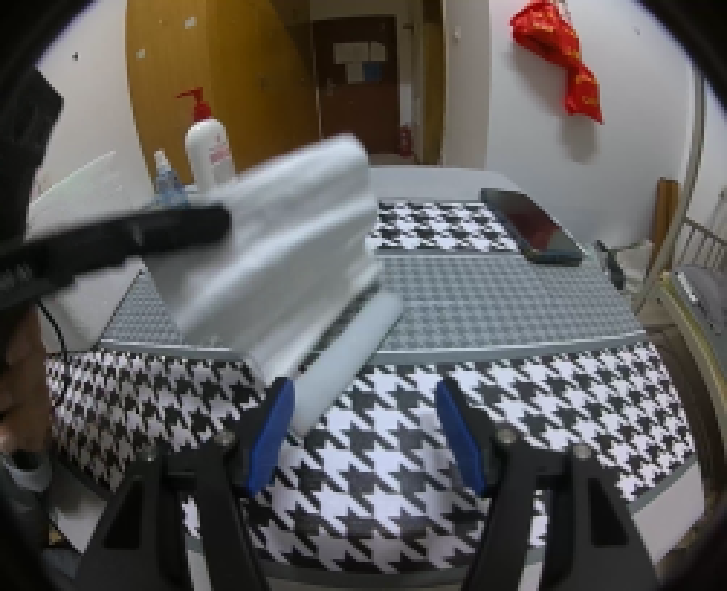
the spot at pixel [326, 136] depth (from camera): 11 feet
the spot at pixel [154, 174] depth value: 4 feet
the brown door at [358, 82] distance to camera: 9 feet
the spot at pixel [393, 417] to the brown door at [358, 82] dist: 13 feet
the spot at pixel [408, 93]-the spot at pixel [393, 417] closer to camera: the spot at pixel [393, 417]
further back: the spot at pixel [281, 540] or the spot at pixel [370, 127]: the spot at pixel [370, 127]
